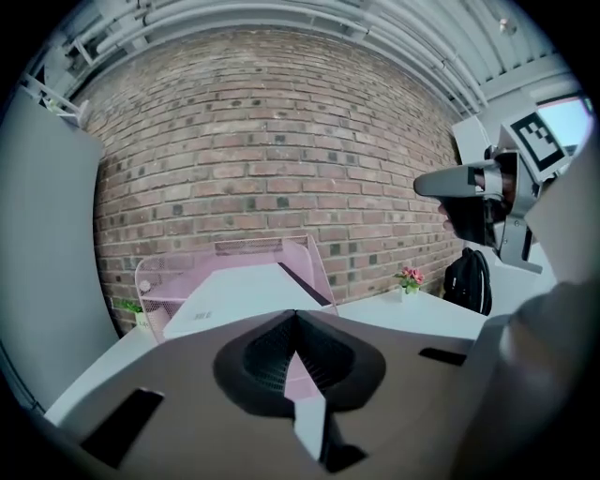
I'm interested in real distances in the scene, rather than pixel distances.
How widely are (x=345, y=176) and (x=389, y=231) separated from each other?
310mm

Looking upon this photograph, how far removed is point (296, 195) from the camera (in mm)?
471

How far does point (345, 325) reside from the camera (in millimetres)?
76

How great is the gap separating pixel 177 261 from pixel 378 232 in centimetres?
77.7

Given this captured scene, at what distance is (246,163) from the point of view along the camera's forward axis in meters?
0.427

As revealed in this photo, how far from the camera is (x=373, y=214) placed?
0.542 m

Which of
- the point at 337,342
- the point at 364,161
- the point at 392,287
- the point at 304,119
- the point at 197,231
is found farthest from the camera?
the point at 392,287

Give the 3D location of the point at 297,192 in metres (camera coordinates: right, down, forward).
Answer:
(0.000, -0.166, 0.472)

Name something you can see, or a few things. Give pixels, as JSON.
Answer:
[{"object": "organizer", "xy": [158, 277]}, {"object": "notebook", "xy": [233, 295]}]

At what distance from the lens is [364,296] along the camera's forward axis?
562mm

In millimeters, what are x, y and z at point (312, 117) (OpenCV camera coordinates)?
(59, -491, 458)

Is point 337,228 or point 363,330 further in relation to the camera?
point 337,228

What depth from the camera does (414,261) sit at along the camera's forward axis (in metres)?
0.623

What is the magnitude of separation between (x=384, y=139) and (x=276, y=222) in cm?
65.9

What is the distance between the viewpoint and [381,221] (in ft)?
1.814

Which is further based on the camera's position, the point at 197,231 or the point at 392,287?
the point at 392,287

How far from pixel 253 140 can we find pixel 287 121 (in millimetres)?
152

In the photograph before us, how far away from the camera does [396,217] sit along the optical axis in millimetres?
571
